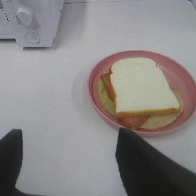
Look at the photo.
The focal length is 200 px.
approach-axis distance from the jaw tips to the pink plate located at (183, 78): 293 mm
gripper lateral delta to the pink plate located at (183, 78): right: 238 mm
